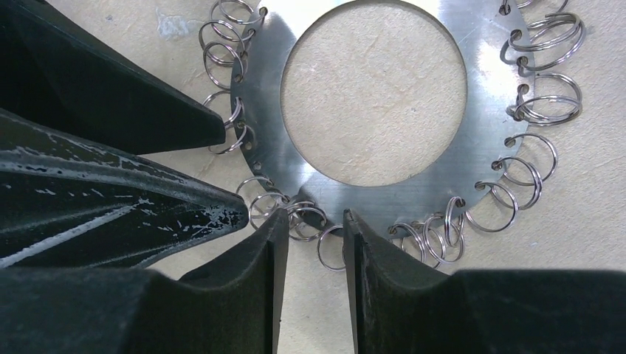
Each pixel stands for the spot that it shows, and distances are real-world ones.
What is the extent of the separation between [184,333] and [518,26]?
164 mm

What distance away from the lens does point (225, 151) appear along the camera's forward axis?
0.566 ft

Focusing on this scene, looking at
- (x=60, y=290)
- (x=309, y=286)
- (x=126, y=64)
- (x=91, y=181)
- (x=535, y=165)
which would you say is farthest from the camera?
(x=309, y=286)

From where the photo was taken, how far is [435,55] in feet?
0.47

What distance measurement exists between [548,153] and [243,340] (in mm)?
146

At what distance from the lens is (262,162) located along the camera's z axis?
0.17 m

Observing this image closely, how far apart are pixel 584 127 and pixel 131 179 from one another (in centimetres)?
17.2

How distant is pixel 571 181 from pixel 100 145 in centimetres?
17.7

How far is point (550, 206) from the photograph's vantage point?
0.467 ft

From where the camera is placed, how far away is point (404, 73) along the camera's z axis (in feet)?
0.48

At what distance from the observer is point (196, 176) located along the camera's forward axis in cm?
17.8

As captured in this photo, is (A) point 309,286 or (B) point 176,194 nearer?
(B) point 176,194

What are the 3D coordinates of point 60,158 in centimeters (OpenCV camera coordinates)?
(-5.8, -0.5, 7.1)

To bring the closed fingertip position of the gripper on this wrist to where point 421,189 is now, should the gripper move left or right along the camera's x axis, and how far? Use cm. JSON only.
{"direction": "right", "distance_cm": 5.1}

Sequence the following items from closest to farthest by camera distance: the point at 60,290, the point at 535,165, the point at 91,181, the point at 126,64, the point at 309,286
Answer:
the point at 60,290 < the point at 91,181 < the point at 126,64 < the point at 535,165 < the point at 309,286

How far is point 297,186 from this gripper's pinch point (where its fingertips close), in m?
0.02

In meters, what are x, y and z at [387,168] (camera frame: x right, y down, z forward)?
(0.033, -0.007, 0.155)

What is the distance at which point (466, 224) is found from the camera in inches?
5.95

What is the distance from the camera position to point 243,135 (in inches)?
6.62

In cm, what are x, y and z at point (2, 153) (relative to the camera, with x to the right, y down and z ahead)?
(-6.3, -0.6, 6.3)

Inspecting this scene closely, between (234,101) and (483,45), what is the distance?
0.396ft

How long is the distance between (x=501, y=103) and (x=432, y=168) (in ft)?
0.13

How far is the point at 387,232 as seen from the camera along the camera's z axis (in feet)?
0.52

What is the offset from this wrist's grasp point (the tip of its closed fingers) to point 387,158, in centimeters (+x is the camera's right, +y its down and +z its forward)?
(3.5, -2.6, 0.5)

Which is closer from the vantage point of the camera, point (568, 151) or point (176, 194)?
point (176, 194)

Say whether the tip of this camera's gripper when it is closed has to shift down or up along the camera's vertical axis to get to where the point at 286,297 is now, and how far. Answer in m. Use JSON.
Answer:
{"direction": "down", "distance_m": 0.049}

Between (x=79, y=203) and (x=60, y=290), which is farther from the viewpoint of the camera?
(x=79, y=203)
